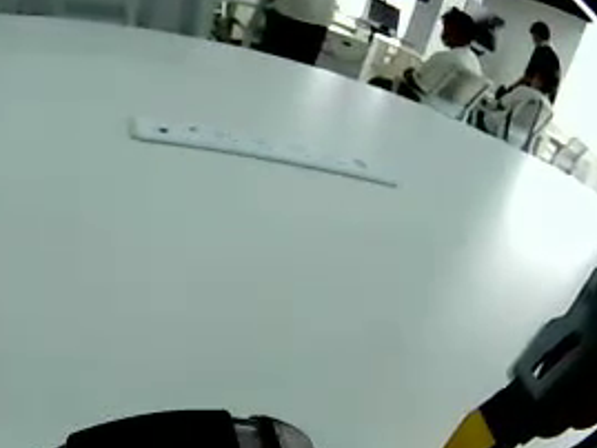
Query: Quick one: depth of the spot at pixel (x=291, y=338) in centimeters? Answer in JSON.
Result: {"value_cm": 25.1}
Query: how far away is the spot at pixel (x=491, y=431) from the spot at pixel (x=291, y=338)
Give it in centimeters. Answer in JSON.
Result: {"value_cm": 11.8}
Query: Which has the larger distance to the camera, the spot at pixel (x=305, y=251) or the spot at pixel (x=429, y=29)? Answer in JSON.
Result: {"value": "spot at pixel (x=429, y=29)"}
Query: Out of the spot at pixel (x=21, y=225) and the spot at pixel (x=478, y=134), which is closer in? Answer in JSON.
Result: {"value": "spot at pixel (x=21, y=225)"}
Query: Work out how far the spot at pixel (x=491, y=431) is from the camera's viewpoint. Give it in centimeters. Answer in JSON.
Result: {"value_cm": 18.1}
